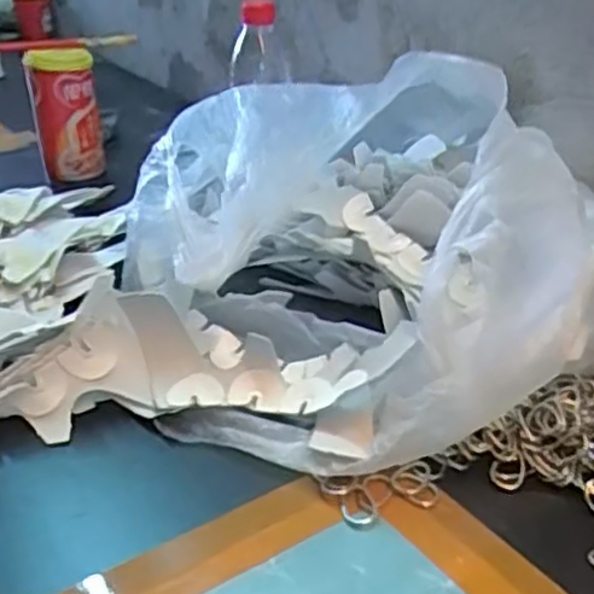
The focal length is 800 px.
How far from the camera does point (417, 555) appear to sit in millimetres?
406

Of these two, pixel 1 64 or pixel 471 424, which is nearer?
pixel 471 424

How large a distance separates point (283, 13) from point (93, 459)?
0.594 m

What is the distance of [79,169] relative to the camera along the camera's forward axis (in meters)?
0.832

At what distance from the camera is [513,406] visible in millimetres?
462

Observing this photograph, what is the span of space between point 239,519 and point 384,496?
3.26 inches

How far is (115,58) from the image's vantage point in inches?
44.78

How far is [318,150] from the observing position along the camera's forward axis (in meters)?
0.574

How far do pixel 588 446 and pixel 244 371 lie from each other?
0.212 metres

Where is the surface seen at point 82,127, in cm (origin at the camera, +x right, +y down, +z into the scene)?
(-22.1, -17.4, 83.8)

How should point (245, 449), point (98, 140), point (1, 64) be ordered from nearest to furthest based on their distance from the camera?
point (245, 449)
point (98, 140)
point (1, 64)

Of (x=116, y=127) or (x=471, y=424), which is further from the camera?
(x=116, y=127)

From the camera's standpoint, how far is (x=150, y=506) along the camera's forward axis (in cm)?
43.9

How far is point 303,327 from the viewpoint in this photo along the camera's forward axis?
20.89 inches

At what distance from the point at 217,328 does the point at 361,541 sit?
200mm

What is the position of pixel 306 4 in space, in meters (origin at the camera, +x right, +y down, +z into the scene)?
(0.010, -0.310, 0.865)

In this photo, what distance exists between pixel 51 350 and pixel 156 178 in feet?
0.568

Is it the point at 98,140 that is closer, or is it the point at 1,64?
the point at 98,140

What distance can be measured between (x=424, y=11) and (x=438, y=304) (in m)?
0.370

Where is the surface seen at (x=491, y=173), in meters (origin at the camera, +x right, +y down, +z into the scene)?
(0.116, -0.073, 0.476)

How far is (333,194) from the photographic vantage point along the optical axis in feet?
2.084

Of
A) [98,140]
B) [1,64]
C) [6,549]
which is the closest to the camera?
[6,549]

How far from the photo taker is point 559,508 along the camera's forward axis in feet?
1.447
